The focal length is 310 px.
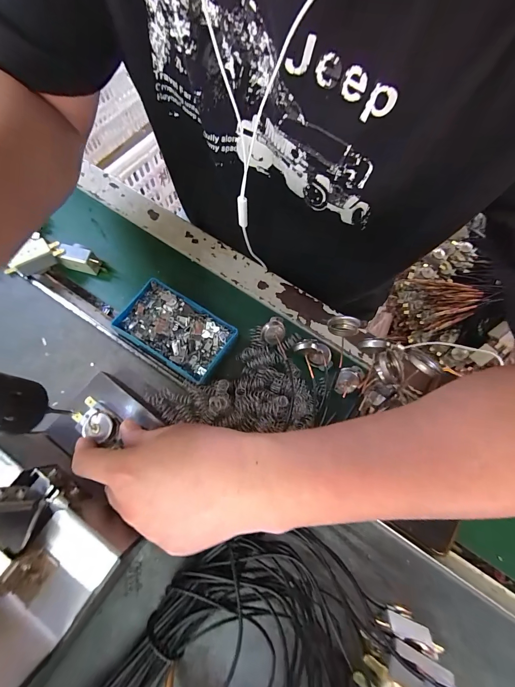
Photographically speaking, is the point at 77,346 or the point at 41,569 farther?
the point at 77,346

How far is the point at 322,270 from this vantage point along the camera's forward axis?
333 millimetres

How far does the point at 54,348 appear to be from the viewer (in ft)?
0.997

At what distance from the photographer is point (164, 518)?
179 millimetres

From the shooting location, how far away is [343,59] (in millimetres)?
172

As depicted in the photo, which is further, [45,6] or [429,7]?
[45,6]

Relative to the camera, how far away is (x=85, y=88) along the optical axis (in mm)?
250

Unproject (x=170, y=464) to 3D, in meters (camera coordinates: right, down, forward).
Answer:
(-0.052, 0.072, 0.181)

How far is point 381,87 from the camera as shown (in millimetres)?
172

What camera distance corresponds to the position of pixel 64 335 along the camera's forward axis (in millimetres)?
306

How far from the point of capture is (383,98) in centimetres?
17.5

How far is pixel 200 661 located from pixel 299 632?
0.268ft

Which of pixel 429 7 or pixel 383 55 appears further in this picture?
pixel 383 55

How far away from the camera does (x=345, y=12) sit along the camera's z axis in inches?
6.10

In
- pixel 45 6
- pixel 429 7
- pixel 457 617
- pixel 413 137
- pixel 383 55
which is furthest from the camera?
pixel 457 617

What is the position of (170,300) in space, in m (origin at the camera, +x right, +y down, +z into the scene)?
(-0.095, -0.048, 0.335)

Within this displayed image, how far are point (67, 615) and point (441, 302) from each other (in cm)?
65.5

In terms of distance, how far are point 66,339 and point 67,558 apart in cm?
19.5

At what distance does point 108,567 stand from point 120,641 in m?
0.115

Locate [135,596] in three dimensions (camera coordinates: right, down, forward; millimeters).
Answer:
(-100, 207, 251)

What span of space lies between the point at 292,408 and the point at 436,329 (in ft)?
1.429

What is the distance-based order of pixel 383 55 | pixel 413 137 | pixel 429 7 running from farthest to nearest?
pixel 413 137 > pixel 383 55 > pixel 429 7

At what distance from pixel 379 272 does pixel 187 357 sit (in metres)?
0.207
